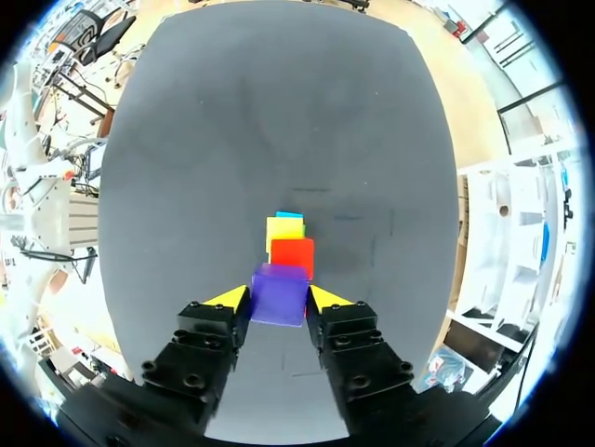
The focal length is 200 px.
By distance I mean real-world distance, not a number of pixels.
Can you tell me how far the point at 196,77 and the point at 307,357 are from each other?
1.602ft

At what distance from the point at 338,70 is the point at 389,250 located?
0.302 metres

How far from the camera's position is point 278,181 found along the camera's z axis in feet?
0.822

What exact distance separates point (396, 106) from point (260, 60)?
0.794 feet

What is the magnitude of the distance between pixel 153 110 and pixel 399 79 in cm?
44.9

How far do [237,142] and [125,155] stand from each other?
203mm

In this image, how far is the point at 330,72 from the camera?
254mm

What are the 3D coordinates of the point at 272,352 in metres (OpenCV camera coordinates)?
(-0.019, 0.205, 0.247)

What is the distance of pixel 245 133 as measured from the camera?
24.8 cm

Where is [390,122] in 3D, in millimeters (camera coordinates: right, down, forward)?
(171, -153, 259)

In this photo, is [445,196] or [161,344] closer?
[161,344]

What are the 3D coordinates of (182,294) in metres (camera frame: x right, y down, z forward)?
(-0.148, 0.112, 0.241)

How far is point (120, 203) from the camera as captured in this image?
23.7 cm

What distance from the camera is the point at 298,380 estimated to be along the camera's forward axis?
0.249 metres

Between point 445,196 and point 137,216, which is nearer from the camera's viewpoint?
point 137,216

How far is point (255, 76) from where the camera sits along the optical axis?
0.248m

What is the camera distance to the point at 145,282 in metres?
0.238

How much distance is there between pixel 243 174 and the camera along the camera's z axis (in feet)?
0.814

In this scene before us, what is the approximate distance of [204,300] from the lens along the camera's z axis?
243 mm

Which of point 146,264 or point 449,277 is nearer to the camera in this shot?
point 146,264

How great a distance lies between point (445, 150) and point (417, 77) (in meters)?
0.170
